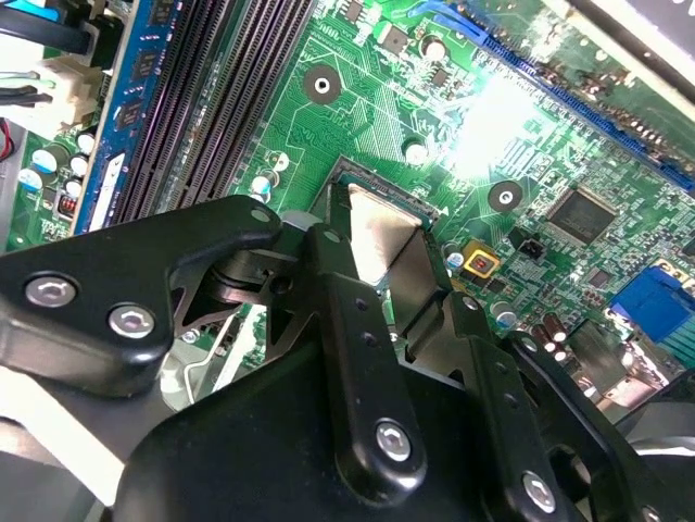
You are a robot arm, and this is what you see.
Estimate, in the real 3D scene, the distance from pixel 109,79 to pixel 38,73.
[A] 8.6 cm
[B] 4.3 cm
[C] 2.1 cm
C
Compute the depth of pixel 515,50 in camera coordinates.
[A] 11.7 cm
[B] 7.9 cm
A
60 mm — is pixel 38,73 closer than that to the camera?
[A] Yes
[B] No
B
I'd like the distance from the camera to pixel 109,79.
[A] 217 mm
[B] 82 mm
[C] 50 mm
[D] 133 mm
D
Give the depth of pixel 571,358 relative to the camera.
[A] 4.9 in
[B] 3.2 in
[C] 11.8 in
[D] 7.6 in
D
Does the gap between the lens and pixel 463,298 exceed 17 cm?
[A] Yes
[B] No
B
